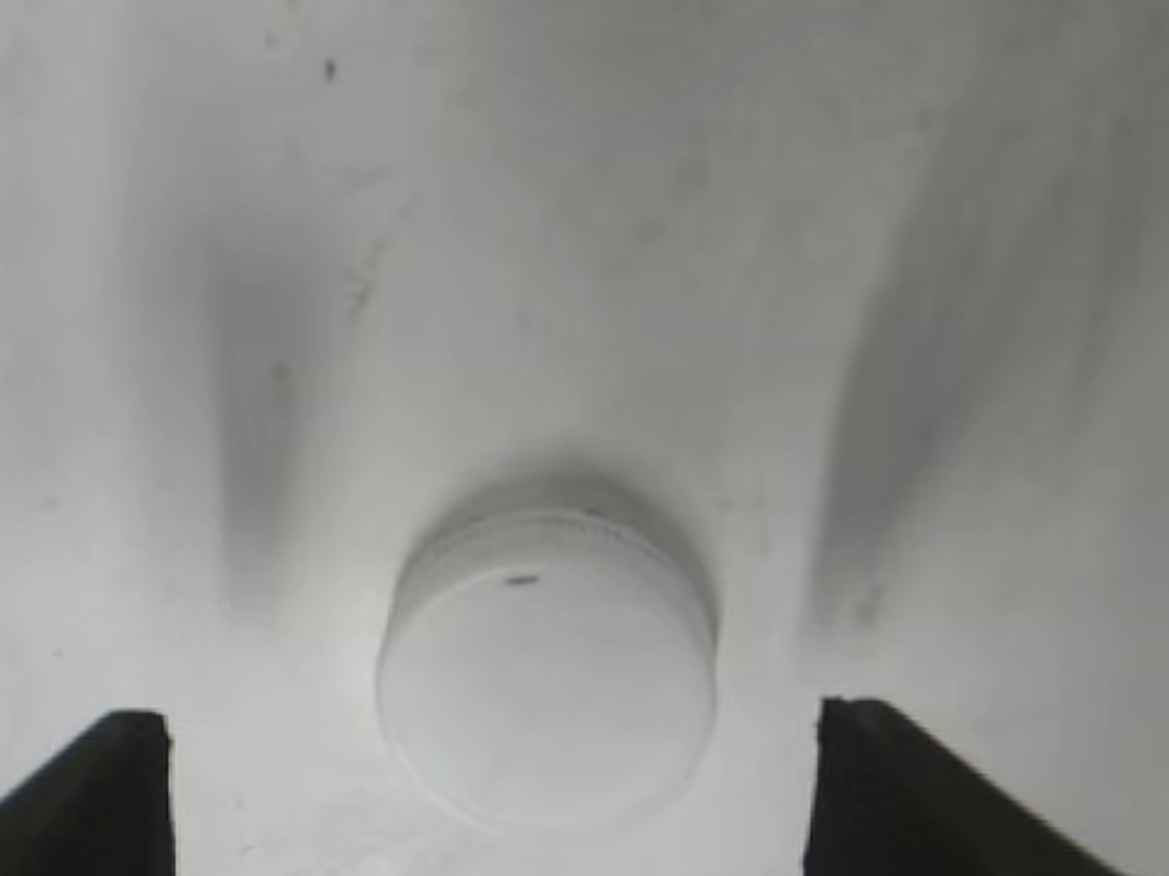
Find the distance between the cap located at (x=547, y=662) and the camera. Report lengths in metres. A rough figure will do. 0.14 metres
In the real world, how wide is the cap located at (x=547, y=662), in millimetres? 39 millimetres
